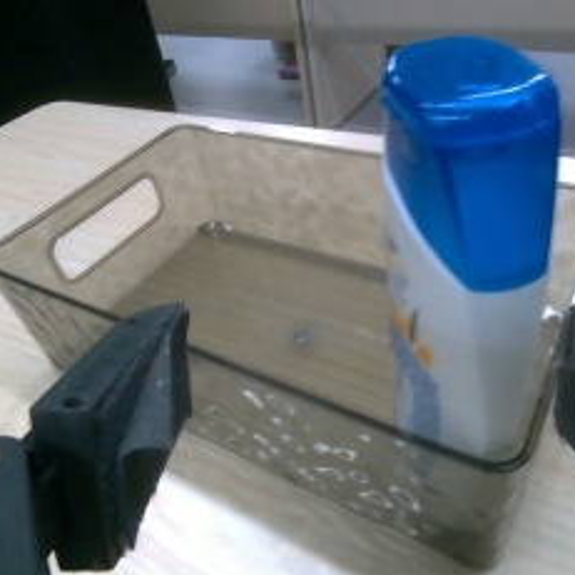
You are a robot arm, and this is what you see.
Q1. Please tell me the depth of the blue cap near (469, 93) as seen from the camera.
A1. 107 millimetres

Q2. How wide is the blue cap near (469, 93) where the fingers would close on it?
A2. 36 millimetres

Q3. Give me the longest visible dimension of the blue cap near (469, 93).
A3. 58 millimetres

